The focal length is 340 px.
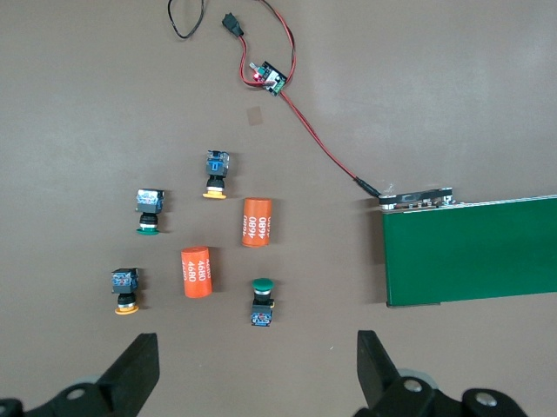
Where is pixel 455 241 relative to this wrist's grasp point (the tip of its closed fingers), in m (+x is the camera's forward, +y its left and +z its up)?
(0.348, -0.276, 0.017)

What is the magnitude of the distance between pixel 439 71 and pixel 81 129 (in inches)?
24.17

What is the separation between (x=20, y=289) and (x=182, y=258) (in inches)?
13.29

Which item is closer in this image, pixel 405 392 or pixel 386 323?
pixel 405 392

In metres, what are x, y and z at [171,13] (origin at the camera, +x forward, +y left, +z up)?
(0.550, 0.181, 0.328)

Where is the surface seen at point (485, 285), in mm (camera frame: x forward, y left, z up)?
(516, -315, -113)

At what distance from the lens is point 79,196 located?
0.603 m

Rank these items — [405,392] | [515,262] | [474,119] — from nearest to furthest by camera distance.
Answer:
[405,392]
[515,262]
[474,119]

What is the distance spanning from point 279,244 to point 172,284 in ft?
0.696

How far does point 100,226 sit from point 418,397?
0.631 m

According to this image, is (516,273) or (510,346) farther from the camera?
(510,346)

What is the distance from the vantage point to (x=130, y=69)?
0.566 meters

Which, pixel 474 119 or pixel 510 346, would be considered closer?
pixel 474 119

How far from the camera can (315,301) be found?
61.0cm

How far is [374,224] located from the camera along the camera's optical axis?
58.4 cm

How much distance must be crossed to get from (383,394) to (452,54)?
0.585 m

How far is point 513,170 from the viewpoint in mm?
560

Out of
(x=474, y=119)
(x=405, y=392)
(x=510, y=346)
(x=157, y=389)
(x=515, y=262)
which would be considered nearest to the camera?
(x=405, y=392)

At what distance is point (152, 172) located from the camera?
592 millimetres

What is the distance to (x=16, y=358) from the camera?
0.653 metres

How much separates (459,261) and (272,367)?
38.0 centimetres

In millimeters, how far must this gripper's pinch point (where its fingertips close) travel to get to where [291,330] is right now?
483

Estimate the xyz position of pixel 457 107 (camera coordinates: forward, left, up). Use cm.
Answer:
(55.0, -28.9, 17.3)

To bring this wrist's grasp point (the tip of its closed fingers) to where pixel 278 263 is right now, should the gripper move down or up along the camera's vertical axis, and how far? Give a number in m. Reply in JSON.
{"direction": "down", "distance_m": 0.030}

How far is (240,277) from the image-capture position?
61.2 centimetres

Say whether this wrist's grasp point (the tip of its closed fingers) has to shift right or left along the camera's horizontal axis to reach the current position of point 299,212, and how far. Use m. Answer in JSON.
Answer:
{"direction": "right", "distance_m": 0.043}

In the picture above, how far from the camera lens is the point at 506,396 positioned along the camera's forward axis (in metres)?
0.096
